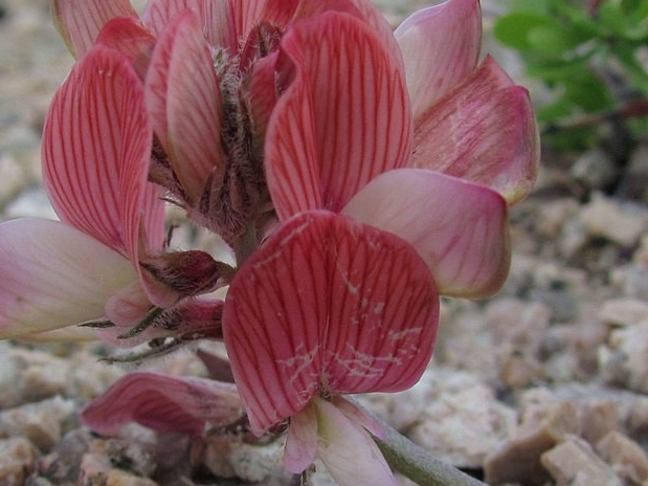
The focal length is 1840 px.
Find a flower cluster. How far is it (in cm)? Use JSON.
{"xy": [283, 196], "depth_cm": 10.3}
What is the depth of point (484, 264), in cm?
10.3
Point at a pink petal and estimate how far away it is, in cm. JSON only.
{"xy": [327, 315], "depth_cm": 10.5}
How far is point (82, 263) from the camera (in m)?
0.108
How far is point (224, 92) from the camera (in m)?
0.106
